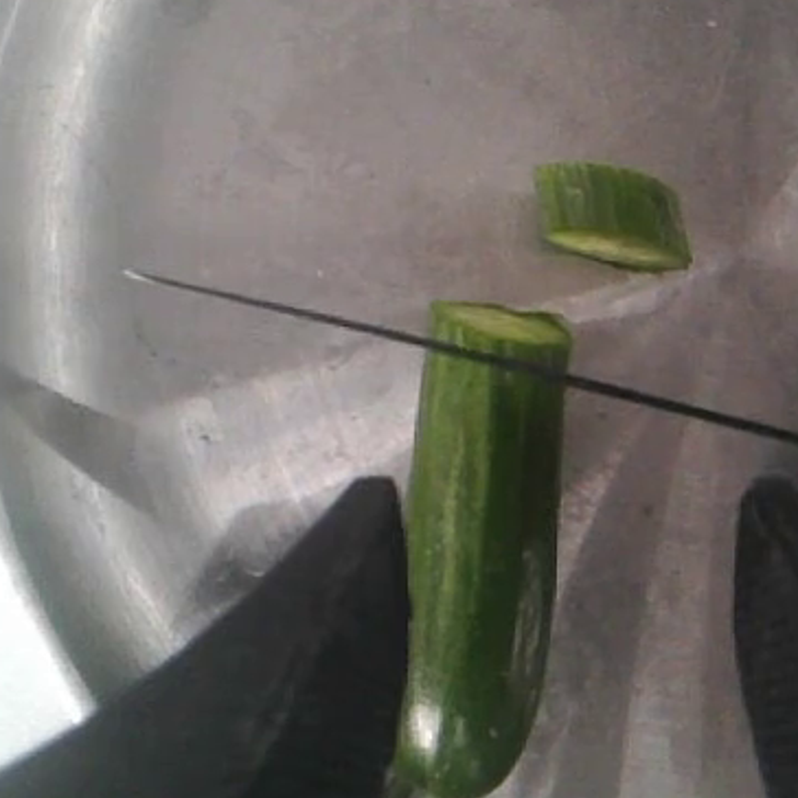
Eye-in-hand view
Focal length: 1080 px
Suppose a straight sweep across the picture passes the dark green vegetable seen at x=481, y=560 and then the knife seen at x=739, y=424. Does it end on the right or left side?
Right.
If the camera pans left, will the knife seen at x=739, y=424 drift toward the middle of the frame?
No.
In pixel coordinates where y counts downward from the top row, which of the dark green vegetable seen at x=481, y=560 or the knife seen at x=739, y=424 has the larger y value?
The dark green vegetable.
